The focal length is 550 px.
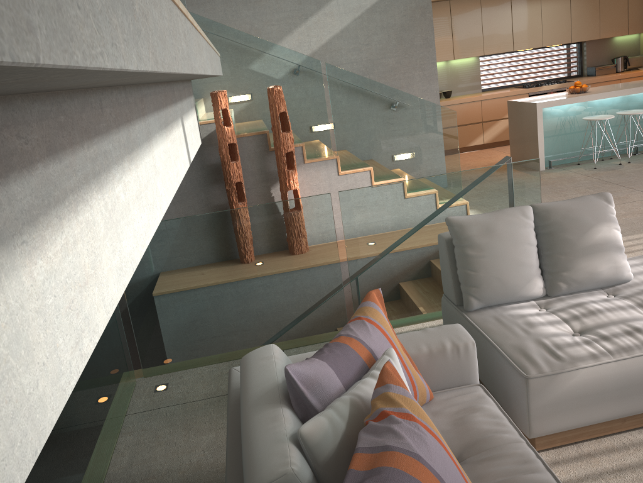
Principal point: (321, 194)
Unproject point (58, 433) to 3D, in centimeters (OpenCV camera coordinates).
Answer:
(-104, 94, 219)

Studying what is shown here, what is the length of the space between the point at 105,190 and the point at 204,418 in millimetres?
1868

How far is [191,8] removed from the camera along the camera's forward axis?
6.31 meters

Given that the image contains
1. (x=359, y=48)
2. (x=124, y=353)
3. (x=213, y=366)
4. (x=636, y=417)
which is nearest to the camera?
(x=636, y=417)

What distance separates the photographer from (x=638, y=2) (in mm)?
9462

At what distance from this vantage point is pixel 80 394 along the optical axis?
8.21 ft

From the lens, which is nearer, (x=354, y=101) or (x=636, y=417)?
(x=636, y=417)

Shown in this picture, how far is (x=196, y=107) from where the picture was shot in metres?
5.16

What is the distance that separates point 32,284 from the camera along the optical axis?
0.98 m

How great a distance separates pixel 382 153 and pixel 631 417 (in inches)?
140

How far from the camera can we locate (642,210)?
5295 millimetres

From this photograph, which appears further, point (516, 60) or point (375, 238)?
point (516, 60)

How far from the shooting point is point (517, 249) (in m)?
2.89

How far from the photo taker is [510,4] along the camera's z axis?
9137 mm

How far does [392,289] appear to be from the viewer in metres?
3.62

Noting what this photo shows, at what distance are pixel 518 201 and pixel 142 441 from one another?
2.64m

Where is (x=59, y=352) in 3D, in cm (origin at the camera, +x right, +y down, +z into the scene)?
(-50, 30, 105)

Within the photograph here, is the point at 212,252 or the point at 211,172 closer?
the point at 212,252

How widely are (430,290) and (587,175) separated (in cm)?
413

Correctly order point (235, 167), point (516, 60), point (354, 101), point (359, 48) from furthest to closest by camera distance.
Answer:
point (516, 60), point (359, 48), point (354, 101), point (235, 167)

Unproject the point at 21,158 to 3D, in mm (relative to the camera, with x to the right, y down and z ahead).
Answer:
(-553, -66, 1024)

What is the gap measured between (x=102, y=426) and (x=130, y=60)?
2570 millimetres

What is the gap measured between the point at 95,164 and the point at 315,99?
4033mm
